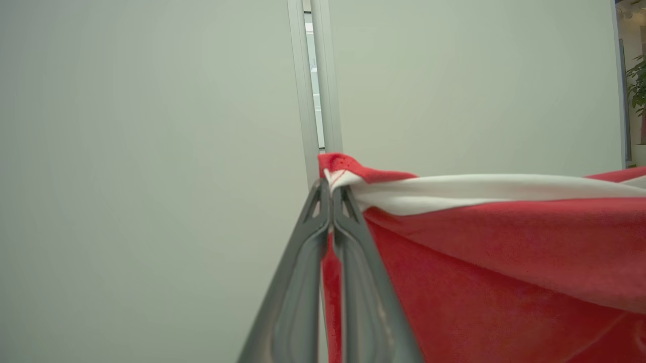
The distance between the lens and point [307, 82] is 500 mm.
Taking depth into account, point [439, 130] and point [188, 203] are 563 mm apart.
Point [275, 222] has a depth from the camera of 500 mm.
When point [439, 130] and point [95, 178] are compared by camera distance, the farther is point [439, 130].
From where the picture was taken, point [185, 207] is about 463 mm away.
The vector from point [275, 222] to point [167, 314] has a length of 273 mm.
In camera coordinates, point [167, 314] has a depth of 460 mm.
